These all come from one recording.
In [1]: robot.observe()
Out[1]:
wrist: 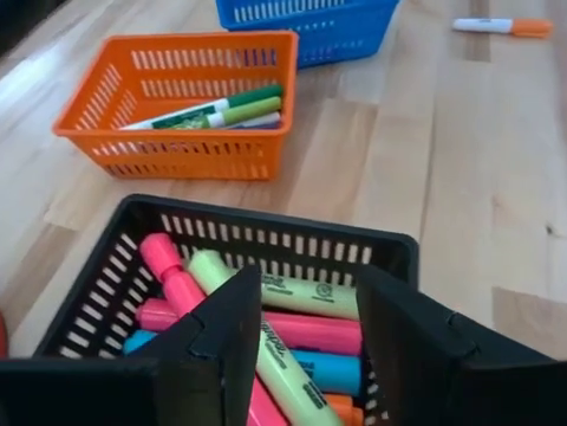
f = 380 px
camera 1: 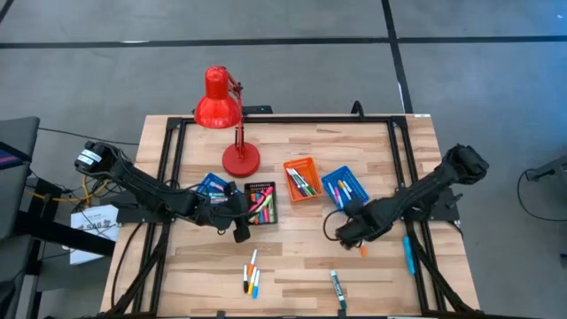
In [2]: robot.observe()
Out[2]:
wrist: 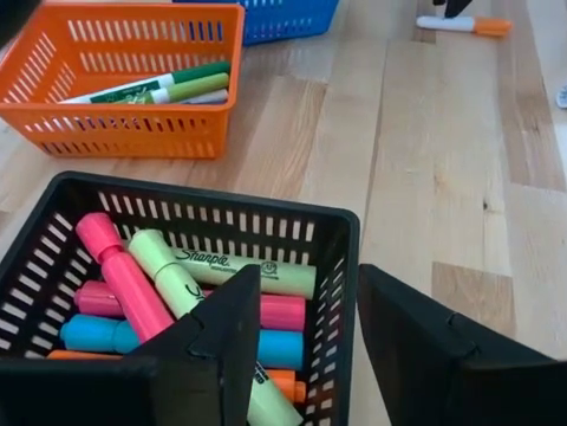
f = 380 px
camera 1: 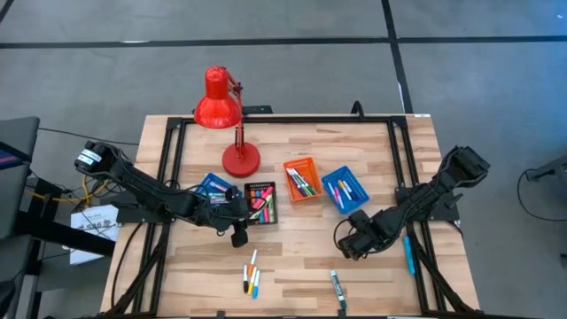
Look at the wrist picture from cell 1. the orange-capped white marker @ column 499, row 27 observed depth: 36.8 centimeters
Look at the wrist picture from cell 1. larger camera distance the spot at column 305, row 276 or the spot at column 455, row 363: the spot at column 305, row 276
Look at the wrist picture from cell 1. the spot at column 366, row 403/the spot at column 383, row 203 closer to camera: the spot at column 366, row 403
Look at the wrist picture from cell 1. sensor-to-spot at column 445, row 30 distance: 37.8 centimeters
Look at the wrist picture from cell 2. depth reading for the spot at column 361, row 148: 27.8 centimeters
